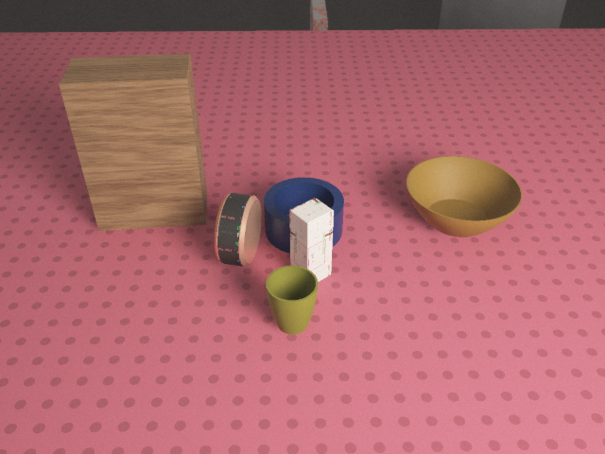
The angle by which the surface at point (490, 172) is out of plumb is 23°.
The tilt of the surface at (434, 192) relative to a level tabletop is 50°.
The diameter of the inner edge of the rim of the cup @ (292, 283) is 49 millimeters.
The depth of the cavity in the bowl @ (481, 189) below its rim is 50 millimeters.
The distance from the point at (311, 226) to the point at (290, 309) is 95 millimeters.
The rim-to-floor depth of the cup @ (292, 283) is 56 millimeters.
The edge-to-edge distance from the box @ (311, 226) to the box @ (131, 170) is 147 millimeters.
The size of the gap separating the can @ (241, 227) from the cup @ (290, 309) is 61 millimeters.
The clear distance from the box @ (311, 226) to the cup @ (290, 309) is 28 millimeters.
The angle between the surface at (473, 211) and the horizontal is 0°.
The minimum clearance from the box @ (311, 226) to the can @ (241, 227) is 49 millimeters.
